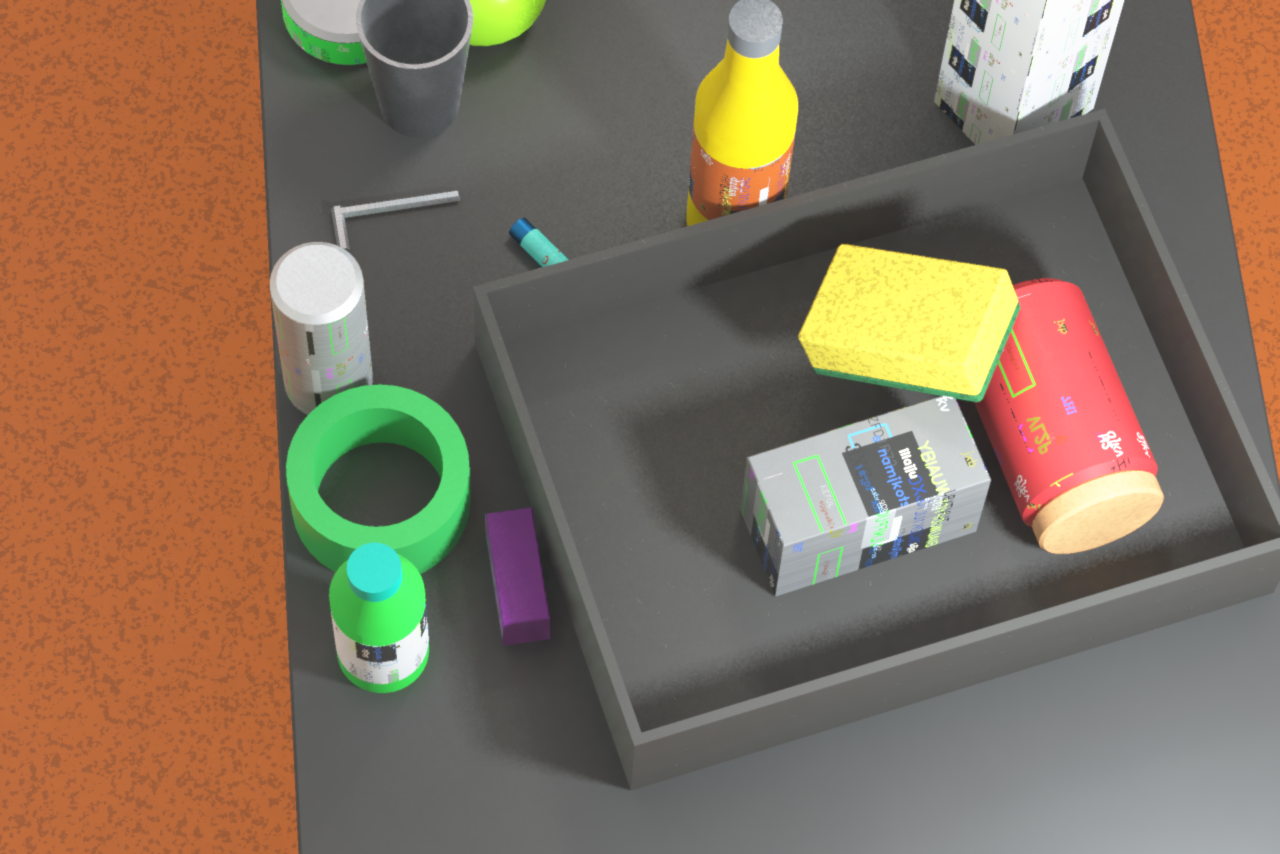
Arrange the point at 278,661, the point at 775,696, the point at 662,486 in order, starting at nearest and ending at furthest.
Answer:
the point at 775,696
the point at 662,486
the point at 278,661

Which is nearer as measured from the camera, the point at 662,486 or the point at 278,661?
the point at 662,486

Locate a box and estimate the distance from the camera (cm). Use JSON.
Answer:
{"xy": [863, 494], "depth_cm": 199.5}

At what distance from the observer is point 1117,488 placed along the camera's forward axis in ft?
6.549

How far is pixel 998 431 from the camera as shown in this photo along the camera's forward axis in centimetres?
203.8

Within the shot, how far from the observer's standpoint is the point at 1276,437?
307.2cm

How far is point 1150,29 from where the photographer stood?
222.5 cm

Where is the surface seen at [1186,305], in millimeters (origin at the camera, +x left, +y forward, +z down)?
(-322, 2057, -72)

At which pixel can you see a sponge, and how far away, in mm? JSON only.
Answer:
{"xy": [910, 322], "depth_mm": 2010}

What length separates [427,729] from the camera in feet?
6.599

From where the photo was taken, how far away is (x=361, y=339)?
202.5 centimetres

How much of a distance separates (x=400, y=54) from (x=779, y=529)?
1.362 ft

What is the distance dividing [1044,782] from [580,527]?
1.017 ft

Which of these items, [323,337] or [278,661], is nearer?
[323,337]

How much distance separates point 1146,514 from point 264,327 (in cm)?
123.3

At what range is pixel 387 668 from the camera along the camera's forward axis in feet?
6.515

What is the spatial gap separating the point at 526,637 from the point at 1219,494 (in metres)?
0.424

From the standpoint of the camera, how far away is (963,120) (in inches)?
85.74

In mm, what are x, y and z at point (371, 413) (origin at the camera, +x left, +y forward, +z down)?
(158, 2050, -8)
